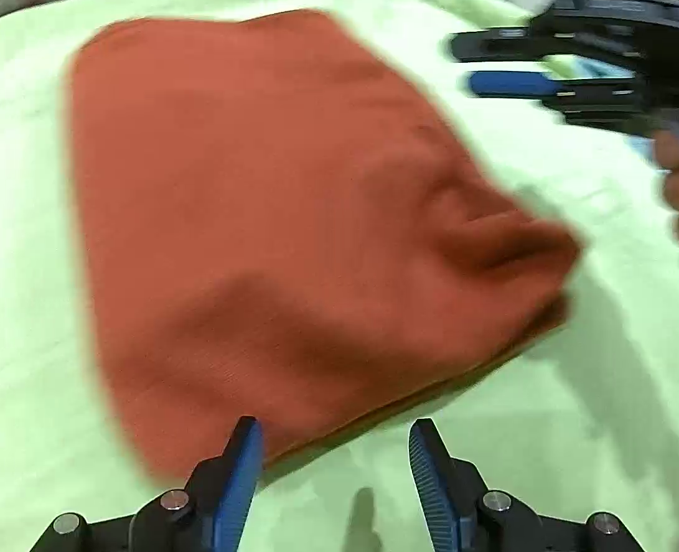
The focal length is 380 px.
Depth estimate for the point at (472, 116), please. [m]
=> approximately 0.287 meters
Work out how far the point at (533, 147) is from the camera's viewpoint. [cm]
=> approximately 29.7 centimeters
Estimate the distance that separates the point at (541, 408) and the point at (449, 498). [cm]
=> approximately 13.9 centimeters
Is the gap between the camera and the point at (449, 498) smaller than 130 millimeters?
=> yes
